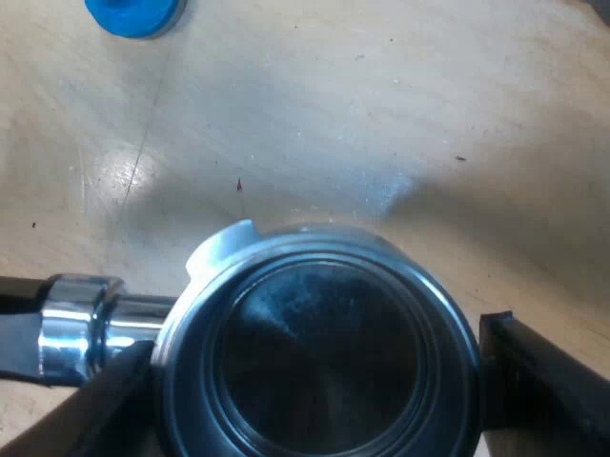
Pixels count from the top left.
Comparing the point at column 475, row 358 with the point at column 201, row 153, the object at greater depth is the point at column 201, row 153.
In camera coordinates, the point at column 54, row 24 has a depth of 30cm.
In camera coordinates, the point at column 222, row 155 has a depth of 28cm.
